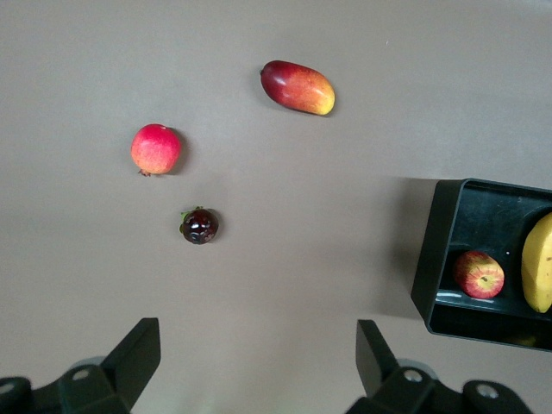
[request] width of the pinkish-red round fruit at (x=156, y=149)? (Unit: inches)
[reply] Roughly 3 in
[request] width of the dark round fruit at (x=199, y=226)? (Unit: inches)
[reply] Roughly 2 in
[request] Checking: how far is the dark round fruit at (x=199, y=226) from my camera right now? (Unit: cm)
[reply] Roughly 55 cm
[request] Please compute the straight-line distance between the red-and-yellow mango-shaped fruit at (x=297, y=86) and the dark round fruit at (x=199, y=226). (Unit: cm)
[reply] Roughly 27 cm
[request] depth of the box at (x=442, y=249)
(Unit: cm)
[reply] Roughly 50 cm
